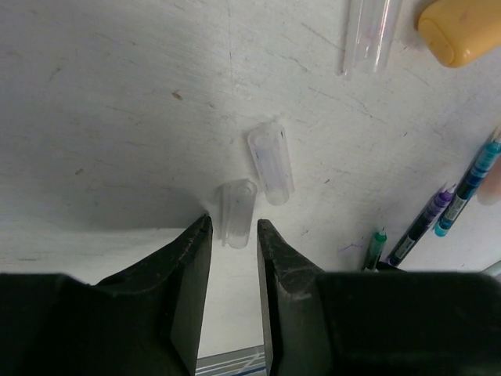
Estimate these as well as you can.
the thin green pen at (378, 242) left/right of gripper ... right
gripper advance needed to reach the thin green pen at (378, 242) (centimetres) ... 3.8
